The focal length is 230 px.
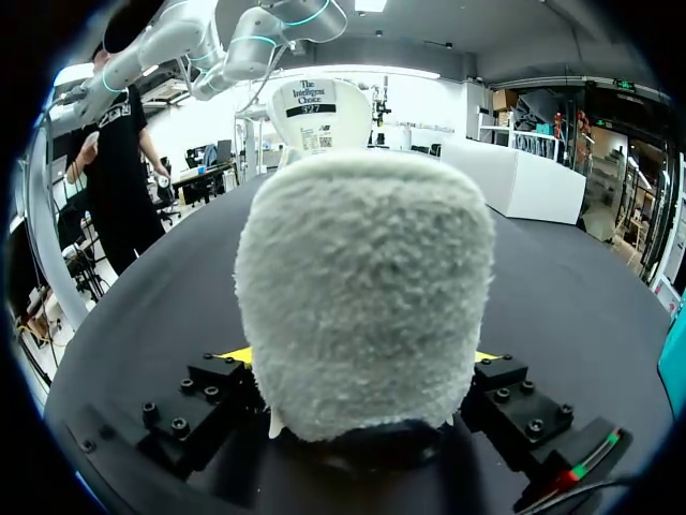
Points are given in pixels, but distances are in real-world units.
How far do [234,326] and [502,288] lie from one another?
24.3 cm

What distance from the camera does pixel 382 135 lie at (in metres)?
3.358

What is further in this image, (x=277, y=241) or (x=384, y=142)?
(x=384, y=142)

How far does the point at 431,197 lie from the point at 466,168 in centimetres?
58.1

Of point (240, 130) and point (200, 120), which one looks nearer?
point (240, 130)

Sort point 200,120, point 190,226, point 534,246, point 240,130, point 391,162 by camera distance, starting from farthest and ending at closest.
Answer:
1. point 200,120
2. point 240,130
3. point 190,226
4. point 534,246
5. point 391,162

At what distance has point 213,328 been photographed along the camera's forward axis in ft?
0.474

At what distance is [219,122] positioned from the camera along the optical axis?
127.45 inches

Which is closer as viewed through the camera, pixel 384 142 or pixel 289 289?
pixel 289 289

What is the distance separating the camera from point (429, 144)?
3455mm

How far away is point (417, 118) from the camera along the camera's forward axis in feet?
11.609

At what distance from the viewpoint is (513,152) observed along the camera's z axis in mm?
316

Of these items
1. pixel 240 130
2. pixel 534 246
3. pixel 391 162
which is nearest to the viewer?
pixel 391 162

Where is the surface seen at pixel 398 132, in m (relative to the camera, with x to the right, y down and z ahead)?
(0.674, -2.262, 3.365)

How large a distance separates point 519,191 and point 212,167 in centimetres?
227.4

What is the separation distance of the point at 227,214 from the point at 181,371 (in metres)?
0.353

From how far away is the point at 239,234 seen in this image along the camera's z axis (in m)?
0.295

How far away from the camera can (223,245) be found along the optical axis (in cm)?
26.6

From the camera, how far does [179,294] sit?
0.176m

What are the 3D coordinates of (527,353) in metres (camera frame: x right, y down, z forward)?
(0.125, 0.066, 0.123)

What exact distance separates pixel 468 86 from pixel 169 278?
5426mm

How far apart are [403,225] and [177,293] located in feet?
0.790

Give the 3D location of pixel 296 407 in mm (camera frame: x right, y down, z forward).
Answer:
(-17, 40, 52)
